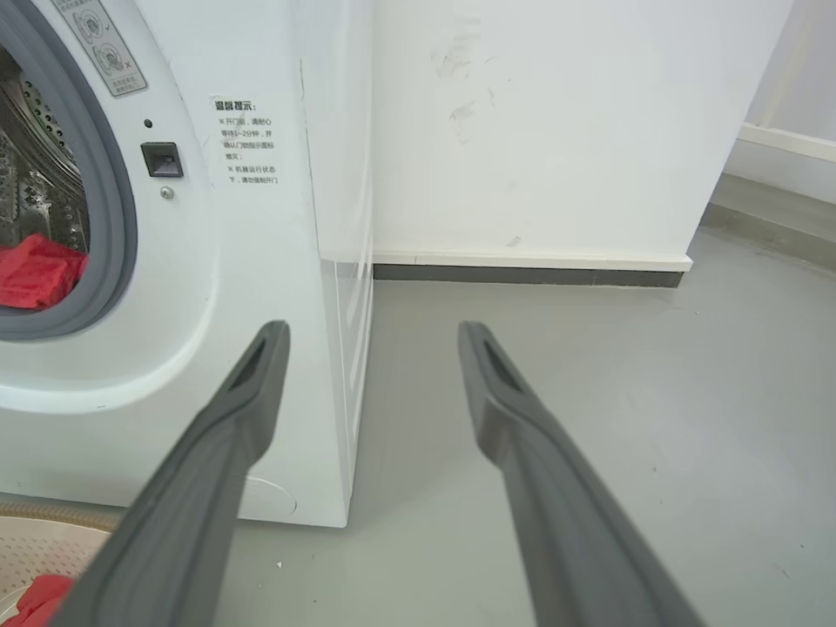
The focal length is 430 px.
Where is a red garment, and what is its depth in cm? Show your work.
Location: (26, 275)
Opposite edges: (24, 240), (36, 308)
Size in pixels = sqrt((36 - 24)^2 + (308 - 240)^2) = 69 px
True size: about 6.7 cm
Distance from the camera = focal length * true size / size in pixels = 430 * 6.7 / 69 = 41.8 cm
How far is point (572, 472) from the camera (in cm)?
7.0
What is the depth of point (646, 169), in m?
0.793
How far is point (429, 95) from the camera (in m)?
0.769
